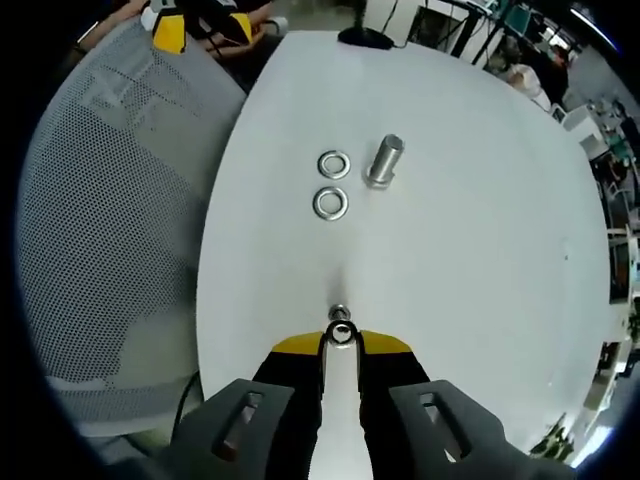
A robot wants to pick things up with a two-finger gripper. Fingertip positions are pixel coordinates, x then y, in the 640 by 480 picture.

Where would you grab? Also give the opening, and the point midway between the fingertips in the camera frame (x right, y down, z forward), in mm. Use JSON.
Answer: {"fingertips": [[361, 151], [409, 172]], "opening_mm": 49, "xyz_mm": [51, -72, 184]}

